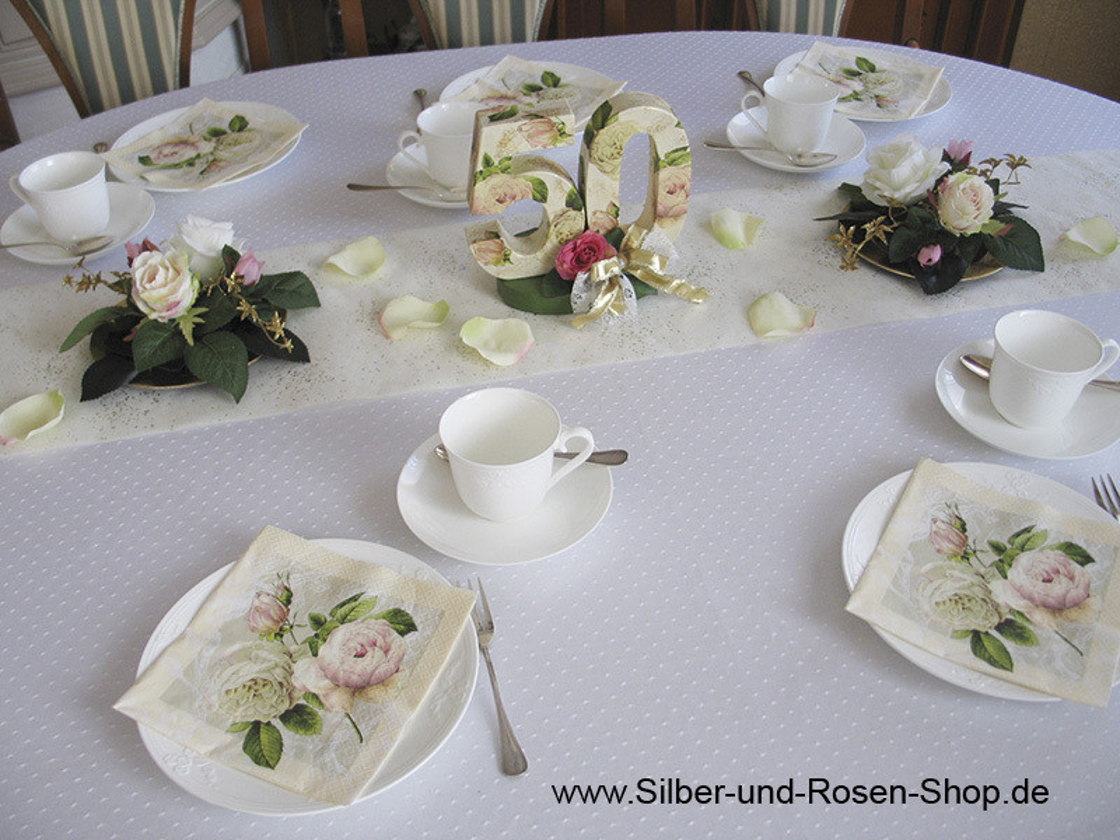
Wider than 100 mm? I mean the folded napkin at pixel (x=303, y=665). Return JSON. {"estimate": true}
is the white dinner plate at pixel (x=399, y=758) thinner than 300 mm across
Return JSON. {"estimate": true}
Hey, which is nearer the camera, the floral centerpiece arrangement at pixel (x=189, y=314) or the folded napkin at pixel (x=303, y=665)? Return JSON. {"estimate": "folded napkin"}
Q: distance between the floral centerpiece arrangement at pixel (x=189, y=314) and the white dinner plate at pixel (x=399, y=758), in millimeters? Return JSON. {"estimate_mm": 415}
